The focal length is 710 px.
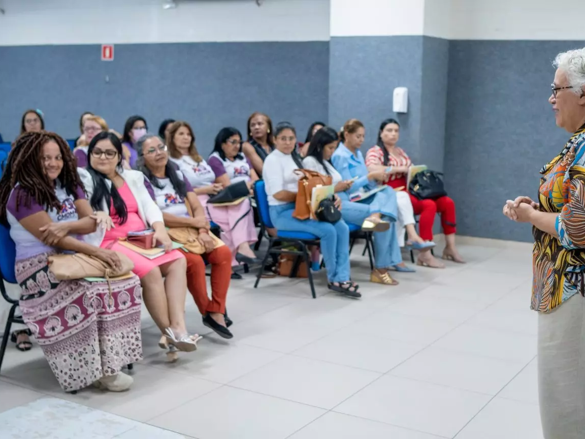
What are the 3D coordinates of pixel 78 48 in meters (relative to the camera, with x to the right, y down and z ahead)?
(-2.90, -2.32, 9.78)

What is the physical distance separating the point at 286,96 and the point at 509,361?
5092mm

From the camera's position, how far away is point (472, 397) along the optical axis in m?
3.25

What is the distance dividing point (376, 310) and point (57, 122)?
699cm

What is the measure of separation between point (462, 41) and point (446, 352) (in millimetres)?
3951

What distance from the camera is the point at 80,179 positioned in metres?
3.60

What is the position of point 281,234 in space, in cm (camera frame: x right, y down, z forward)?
(-8, 11, 514)

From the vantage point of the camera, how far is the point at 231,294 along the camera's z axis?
5.05m

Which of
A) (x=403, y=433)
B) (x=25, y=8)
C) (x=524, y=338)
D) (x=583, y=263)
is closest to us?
(x=583, y=263)

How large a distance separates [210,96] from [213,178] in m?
3.20

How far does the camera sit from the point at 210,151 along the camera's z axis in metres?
8.83

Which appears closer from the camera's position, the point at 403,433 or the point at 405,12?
the point at 403,433

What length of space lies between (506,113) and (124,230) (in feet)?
13.9

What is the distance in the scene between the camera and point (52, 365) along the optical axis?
3284 mm

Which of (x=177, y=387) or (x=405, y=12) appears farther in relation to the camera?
(x=405, y=12)

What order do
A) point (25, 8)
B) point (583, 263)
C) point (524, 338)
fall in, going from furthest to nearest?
1. point (25, 8)
2. point (524, 338)
3. point (583, 263)

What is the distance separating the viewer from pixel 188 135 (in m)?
5.38

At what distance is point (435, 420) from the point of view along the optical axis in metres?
2.99

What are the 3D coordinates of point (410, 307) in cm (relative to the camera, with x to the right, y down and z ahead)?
(80, 59, 477)

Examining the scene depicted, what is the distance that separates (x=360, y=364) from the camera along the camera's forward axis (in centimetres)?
366

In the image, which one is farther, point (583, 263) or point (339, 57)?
point (339, 57)

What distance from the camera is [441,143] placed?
22.9 ft

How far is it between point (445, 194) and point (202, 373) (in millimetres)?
3332
